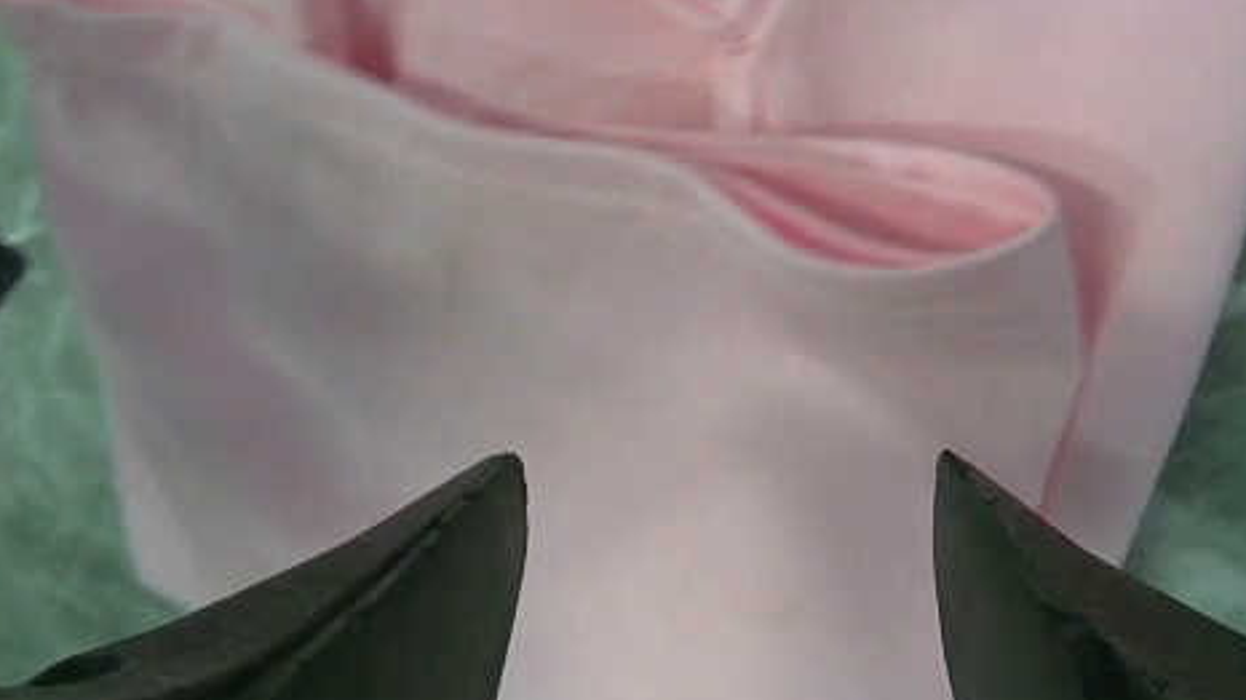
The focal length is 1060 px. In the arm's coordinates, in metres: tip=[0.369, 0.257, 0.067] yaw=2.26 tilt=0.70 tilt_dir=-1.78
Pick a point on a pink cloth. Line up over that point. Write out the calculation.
Pink cloth: pixel (725, 116)
Going straight down, the gripper lands at: (829, 395)
Gap right in the image ≈ -0.022 m
Gap up in the image ≈ 0.044 m
Image right, in the arm's axes = (cos(yaw), sin(yaw)) = (cos(2.26), sin(2.26)) = (-0.636, 0.772)
Image up, in the arm's axes = (-sin(yaw), cos(yaw)) = (-0.772, -0.636)
Move = gap right * image right + gap up * image up = -0.022 * (-0.636, 0.772) + 0.044 * (-0.772, -0.636) = (-0.020, -0.045) m
Goal = tip + move = (0.369, 0.257) + (-0.020, -0.045) = (0.349, 0.212) m
Distance to move = sqrt((-0.020)^2 + (-0.045)^2) = 0.049 m
Lined up before the move (within 0.02 m)? 0.049 >= 0.02, so no
